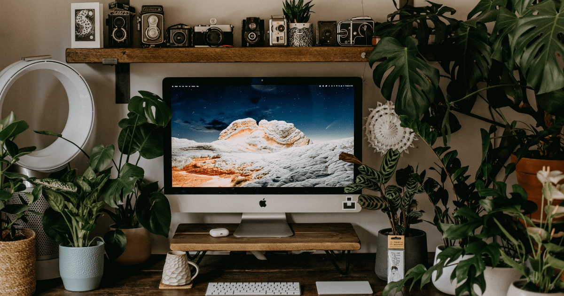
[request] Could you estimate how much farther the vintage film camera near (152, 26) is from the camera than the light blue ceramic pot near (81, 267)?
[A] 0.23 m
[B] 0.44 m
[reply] A
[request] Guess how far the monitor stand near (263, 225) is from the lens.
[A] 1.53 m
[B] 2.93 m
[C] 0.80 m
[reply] A
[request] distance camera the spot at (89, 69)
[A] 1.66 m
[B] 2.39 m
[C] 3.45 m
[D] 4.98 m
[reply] A
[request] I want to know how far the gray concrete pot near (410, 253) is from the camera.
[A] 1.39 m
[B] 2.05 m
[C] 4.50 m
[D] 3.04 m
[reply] A
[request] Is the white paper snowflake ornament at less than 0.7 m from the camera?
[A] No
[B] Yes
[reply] A
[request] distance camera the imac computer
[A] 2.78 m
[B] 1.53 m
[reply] B
